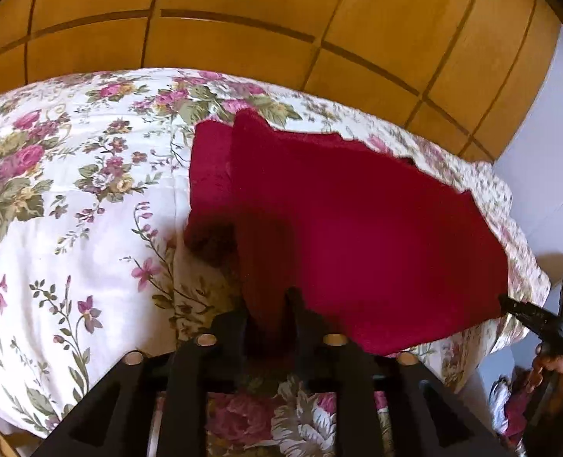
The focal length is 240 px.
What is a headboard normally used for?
Leaning against in bed
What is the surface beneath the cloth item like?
It is a bed with a white, floral-patterned cover.
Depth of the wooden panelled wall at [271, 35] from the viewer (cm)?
In camera coordinates, the wooden panelled wall at [271, 35] has a depth of 41.4 centimetres.
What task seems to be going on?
Handling or folding a garment
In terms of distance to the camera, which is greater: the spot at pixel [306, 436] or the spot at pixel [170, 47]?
As for the spot at pixel [306, 436] and the spot at pixel [170, 47], the farther away is the spot at pixel [170, 47].
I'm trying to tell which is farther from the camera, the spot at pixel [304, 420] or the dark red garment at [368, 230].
Given the spot at pixel [304, 420] and the dark red garment at [368, 230], the farther one from the lens is the dark red garment at [368, 230].
